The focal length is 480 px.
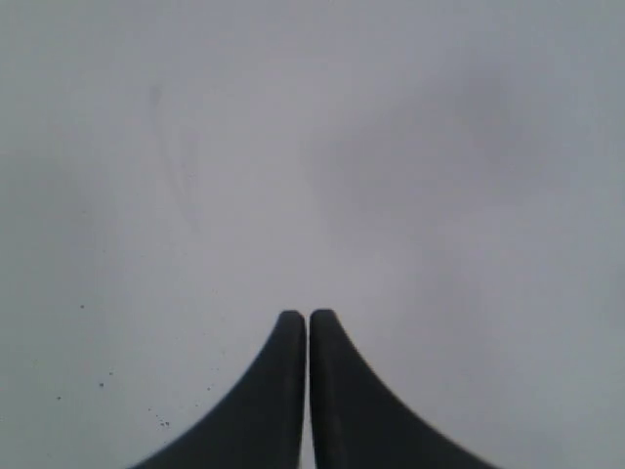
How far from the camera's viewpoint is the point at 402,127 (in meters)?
0.69

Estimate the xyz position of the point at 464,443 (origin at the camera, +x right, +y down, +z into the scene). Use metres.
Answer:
(0.199, 0.297, 0.632)

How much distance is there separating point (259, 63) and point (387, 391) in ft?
2.35

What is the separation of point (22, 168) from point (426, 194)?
0.65 m

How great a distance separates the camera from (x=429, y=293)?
0.66 m

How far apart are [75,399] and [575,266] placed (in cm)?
76.1

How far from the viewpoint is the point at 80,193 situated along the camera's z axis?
30.87 inches

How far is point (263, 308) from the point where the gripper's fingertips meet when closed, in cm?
60.3

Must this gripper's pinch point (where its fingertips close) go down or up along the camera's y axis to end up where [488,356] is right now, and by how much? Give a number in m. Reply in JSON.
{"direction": "down", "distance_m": 0.153}

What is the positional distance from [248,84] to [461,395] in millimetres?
538

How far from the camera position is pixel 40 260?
793 mm

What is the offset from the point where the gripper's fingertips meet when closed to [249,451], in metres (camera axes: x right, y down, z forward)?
(-0.007, -0.002, -0.059)

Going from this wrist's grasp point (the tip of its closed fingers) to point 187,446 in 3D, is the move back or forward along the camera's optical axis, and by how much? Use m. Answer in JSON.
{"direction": "back", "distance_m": 0.056}

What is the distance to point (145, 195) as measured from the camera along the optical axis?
2.500ft

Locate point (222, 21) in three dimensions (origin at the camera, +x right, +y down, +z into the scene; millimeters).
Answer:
(-140, -304, 760)

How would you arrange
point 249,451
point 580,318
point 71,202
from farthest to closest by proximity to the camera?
point 71,202
point 580,318
point 249,451

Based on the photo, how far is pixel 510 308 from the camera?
0.63m

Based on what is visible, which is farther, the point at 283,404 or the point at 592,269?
the point at 592,269

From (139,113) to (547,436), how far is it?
73.9 cm

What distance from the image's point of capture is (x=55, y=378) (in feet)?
2.56

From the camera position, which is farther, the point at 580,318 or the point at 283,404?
the point at 580,318

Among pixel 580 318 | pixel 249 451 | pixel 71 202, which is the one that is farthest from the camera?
pixel 71 202

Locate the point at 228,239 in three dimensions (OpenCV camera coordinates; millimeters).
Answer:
(-126, 38, 730)

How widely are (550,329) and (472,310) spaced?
0.10 m

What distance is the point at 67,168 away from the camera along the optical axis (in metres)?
0.79

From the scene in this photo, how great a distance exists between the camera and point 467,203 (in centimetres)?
65.9

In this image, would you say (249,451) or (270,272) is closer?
(249,451)
